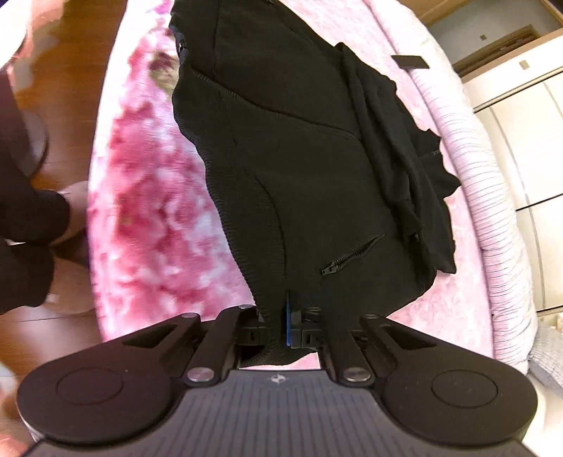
The actual distance between the point at 258,39 and the blanket at 155,218 is close to 26.4 centimeters.
Between the point at 293,112 and the blanket at 155,218, the nearer to the camera turns out to be the blanket at 155,218.
The distance from the camera to the point at 132,87 is 18.2 centimeters.
Between the point at 468,187 and the point at 258,39, the one closer to the camera is the point at 258,39.
The estimated distance from the point at 462,265 to the point at 233,40 is 65.2 centimeters.
The camera depth at the point at 462,265 is 52.1 centimeters.
The estimated depth of the point at 299,173 from the camera is 25.2 centimeters.
Between the point at 293,112 and the point at 132,87, the distance is 17.2 centimeters.
